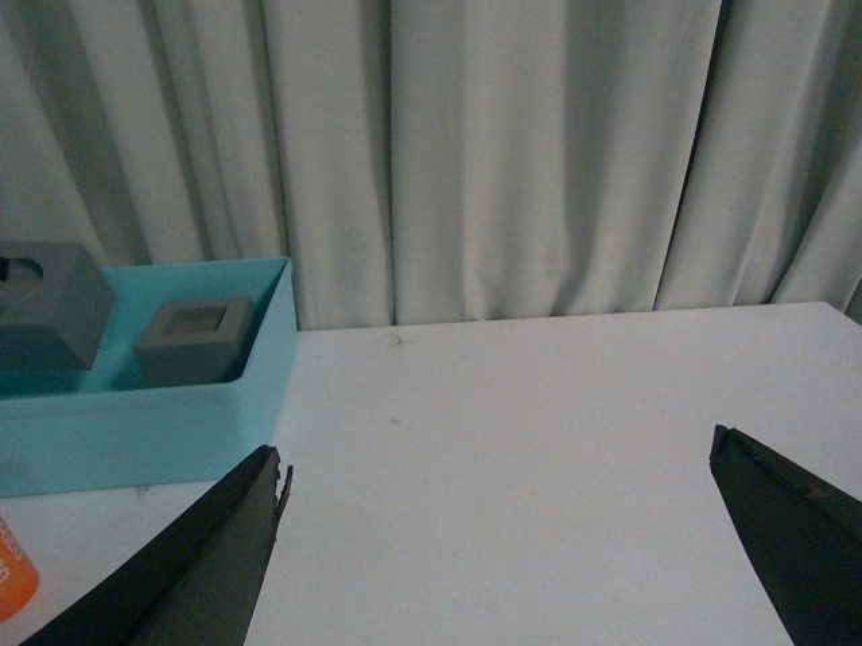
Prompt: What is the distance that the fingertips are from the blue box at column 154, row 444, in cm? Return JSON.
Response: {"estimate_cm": 39.5}

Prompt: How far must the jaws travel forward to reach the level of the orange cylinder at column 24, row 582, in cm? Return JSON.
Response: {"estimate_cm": 14.3}

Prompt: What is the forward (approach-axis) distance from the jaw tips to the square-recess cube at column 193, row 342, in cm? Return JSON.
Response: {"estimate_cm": 32.8}

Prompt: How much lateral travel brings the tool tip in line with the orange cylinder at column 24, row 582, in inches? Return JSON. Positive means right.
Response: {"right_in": -10.9}

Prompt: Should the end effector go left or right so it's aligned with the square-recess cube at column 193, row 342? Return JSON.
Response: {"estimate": "left"}

